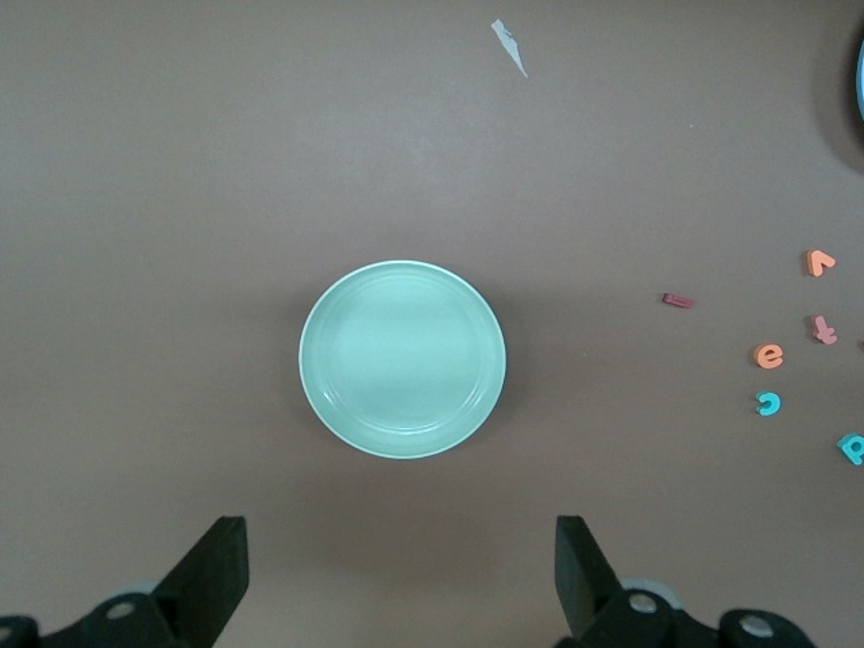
the green plate @ x=402, y=357 horizontal side vs hand: left
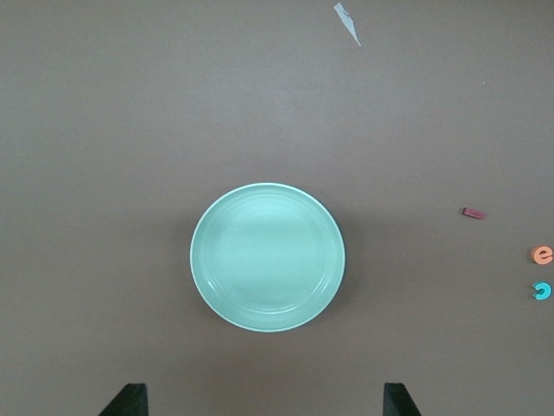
the green plate @ x=266, y=247 horizontal side vs hand: left
